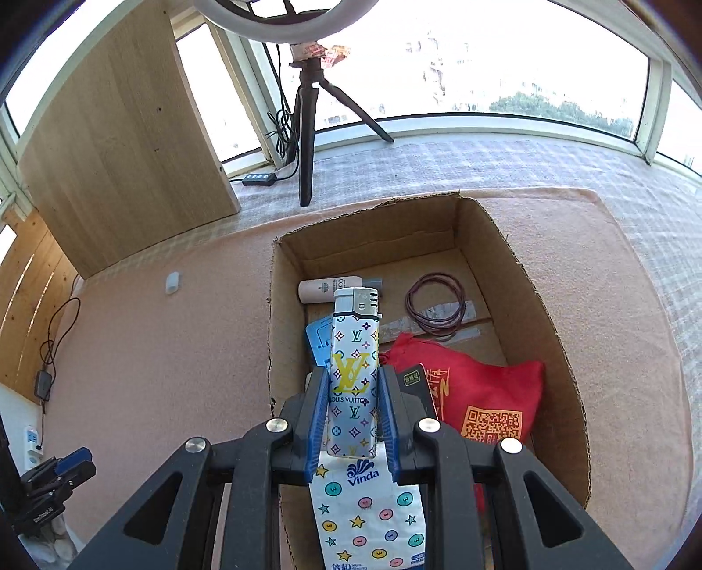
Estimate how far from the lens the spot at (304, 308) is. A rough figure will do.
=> 24 cm.
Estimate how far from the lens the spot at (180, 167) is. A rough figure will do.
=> 30 cm.
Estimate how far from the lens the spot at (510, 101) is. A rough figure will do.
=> 34 cm.
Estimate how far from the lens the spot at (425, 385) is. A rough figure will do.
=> 14 cm.
